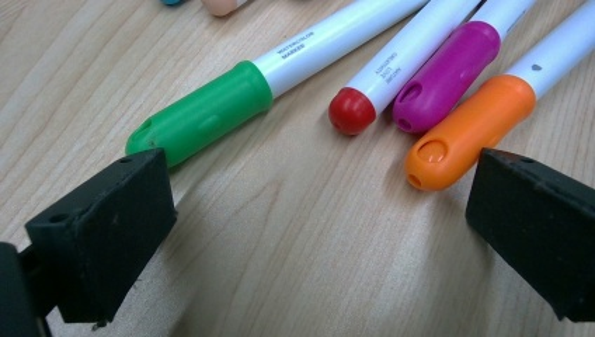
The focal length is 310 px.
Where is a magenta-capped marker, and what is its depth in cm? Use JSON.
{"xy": [434, 89], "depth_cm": 9.5}
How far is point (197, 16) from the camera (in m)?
0.127
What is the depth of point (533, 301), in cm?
8.7
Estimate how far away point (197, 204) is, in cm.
9.7
